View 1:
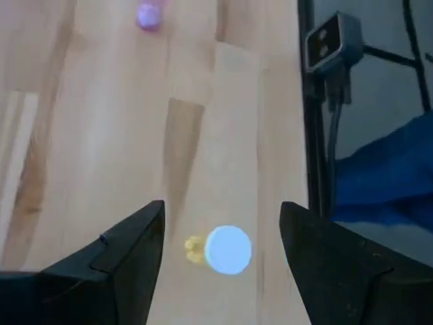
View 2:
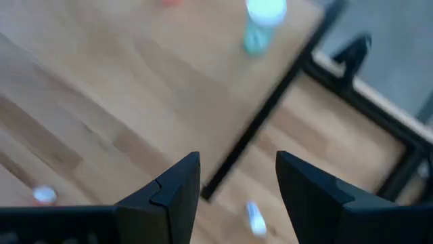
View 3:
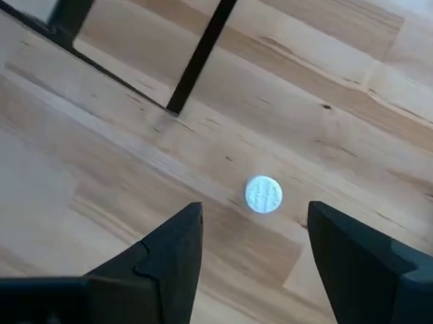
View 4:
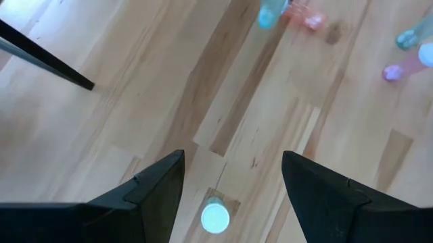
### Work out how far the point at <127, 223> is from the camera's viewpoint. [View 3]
234 millimeters

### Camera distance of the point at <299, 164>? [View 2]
87 millimeters

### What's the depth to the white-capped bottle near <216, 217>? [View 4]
205 millimeters

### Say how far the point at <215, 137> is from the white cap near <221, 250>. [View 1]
113 millimeters

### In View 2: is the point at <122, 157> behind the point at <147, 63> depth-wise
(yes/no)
Yes

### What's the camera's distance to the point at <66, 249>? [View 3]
237 millimeters

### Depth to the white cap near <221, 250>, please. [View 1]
159 millimeters

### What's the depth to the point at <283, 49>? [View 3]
228 millimeters

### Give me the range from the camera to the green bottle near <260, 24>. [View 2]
148 millimeters

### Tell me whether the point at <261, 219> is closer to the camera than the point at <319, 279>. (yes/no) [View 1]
No

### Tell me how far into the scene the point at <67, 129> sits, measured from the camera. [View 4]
272 millimeters

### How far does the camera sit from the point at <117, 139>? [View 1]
218 millimeters

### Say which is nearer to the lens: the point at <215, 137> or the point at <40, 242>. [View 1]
The point at <40, 242>

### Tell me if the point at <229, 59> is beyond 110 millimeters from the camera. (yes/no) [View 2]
Yes

